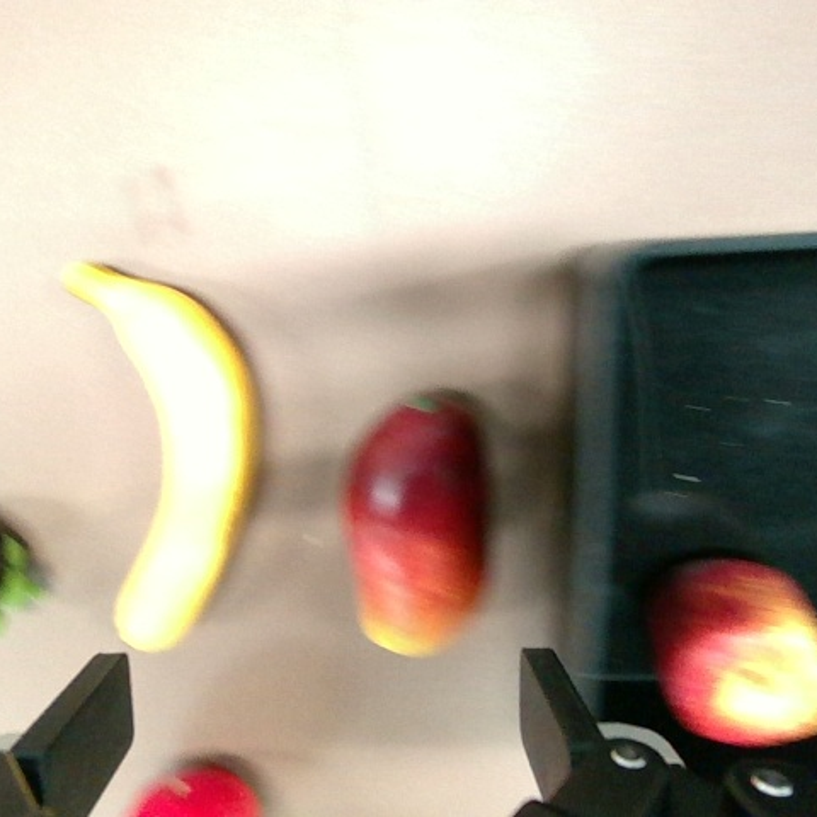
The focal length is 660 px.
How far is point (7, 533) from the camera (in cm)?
34.5
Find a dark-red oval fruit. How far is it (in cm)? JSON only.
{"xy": [416, 519], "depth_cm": 25.9}
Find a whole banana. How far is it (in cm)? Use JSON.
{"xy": [188, 453], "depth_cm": 29.4}
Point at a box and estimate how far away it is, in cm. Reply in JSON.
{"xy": [773, 377], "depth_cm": 28.5}
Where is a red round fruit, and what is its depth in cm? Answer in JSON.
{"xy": [198, 792], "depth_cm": 35.2}
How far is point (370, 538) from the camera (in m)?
0.266
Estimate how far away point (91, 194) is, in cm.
28.7
